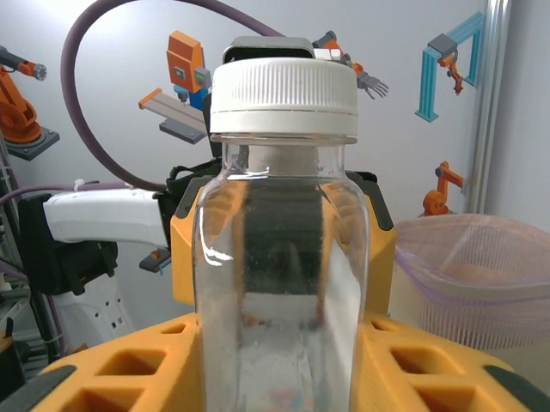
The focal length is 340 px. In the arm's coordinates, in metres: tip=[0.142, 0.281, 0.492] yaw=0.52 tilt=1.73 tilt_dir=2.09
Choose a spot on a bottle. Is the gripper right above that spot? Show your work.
Bottle: at (281, 229)
Spot straight below the gripper: (277, 328)
Offset right in the image ≈ 0.002 m
Offset up in the image ≈ -0.010 m (measured in the arm's xy plane; from this camera angle, the point appears above the landing spot)
Image right, in the arm's axes = (cos(yaw), sin(yaw)) = (cos(0.52), sin(0.52)) = (0.868, 0.497)
Image up, in the arm's axes = (-sin(yaw), cos(yaw)) = (-0.497, 0.868)
Move = offset right × image right + offset up × image up = 0.002 × (0.868, 0.497) + (-0.010) × (-0.497, 0.868) = (0.007, -0.008) m
Goal = tip + move = (0.142, 0.281) + (0.007, -0.008) = (0.149, 0.273) m
Distance to move = √(0.007² + (-0.008)²) = 0.011 m
Lined up (within 0.02 m)? 0.011 < 0.02, so yes
